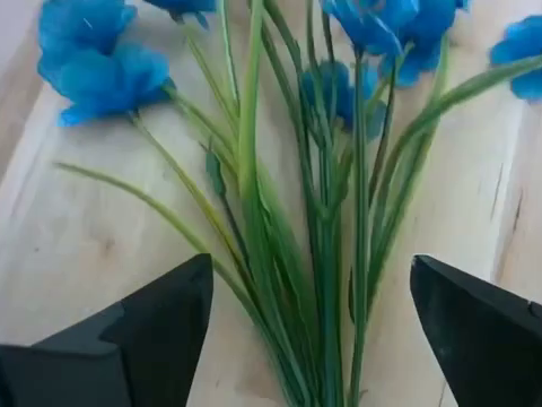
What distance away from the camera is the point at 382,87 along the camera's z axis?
0.447 feet

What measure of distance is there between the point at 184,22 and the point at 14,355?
0.121 metres

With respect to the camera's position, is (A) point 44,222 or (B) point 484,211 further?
(B) point 484,211

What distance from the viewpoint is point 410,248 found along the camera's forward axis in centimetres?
14.0

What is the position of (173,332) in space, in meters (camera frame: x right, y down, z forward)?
(-0.020, 0.027, 0.075)

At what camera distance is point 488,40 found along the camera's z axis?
0.518ft

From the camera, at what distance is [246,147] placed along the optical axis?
0.395ft

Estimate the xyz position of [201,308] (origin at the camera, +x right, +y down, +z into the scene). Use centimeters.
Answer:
(-1.8, 2.6, 9.3)

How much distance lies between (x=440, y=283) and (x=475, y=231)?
74 millimetres

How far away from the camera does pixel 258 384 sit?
0.403 ft

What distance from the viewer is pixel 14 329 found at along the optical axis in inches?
4.29

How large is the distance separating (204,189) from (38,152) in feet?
0.171

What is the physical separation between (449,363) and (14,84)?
14.7cm

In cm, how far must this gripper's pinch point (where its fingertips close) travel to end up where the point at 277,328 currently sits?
2.4

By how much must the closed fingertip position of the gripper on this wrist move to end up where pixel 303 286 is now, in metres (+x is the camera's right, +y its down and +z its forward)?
(-0.002, 0.008, 0.014)

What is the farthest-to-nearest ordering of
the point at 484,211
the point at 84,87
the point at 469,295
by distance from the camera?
the point at 484,211 > the point at 84,87 > the point at 469,295

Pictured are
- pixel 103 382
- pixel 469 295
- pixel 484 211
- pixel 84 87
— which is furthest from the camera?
pixel 484 211

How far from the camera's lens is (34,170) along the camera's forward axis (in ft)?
0.376

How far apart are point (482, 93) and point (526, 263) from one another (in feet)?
0.248

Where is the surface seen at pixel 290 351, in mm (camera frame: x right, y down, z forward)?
(6, 48, 117)

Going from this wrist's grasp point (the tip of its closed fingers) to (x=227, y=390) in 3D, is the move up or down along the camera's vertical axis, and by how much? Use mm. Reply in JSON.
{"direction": "down", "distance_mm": 42}

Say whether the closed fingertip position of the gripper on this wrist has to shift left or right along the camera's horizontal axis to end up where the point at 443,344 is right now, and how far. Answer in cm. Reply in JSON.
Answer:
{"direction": "right", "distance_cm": 2.9}

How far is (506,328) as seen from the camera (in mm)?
67

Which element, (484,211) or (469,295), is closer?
(469,295)

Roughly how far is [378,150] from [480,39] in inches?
3.01

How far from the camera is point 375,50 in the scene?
114 millimetres
